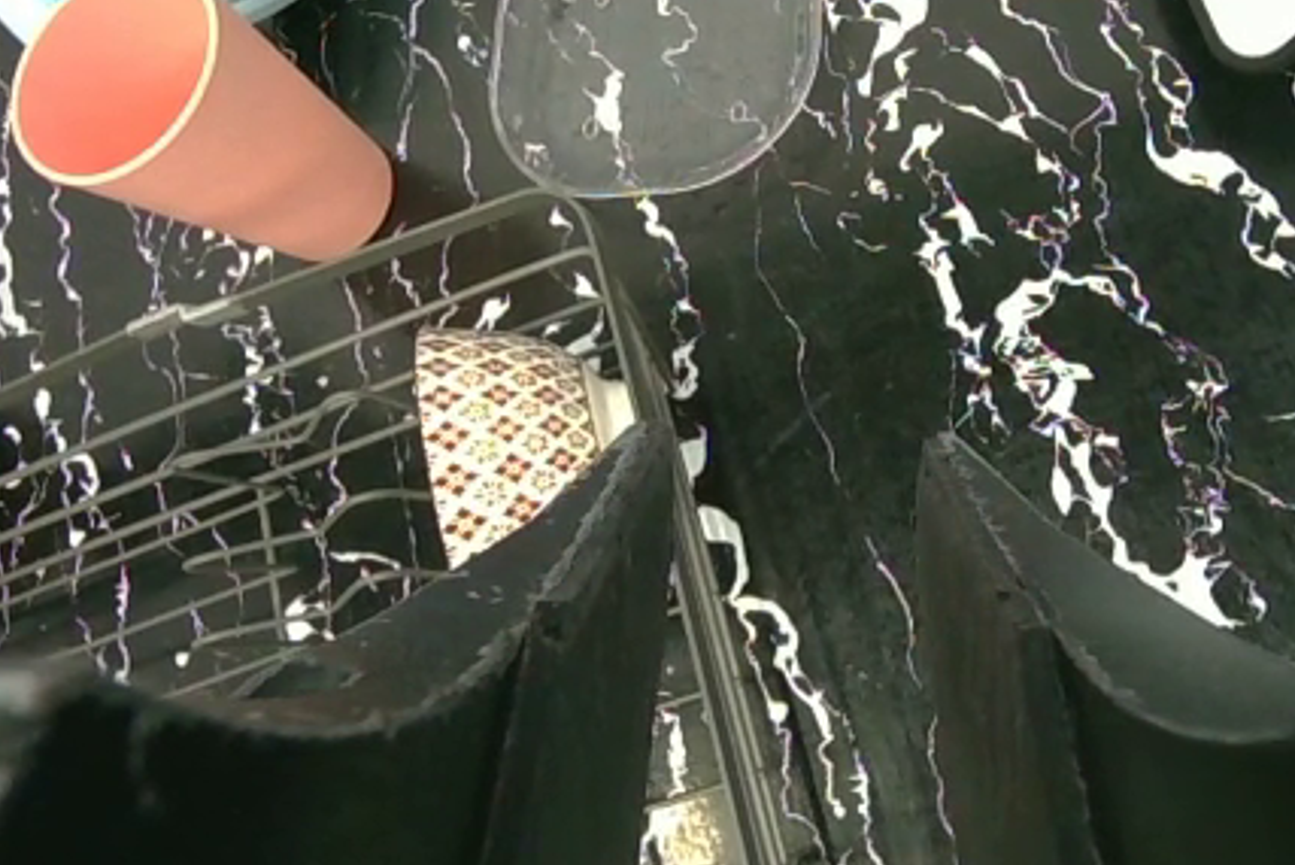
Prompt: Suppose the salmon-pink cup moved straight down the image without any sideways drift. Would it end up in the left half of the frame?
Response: yes

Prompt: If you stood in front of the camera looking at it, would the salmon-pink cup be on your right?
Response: yes

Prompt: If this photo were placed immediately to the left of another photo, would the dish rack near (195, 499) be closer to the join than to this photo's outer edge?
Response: no

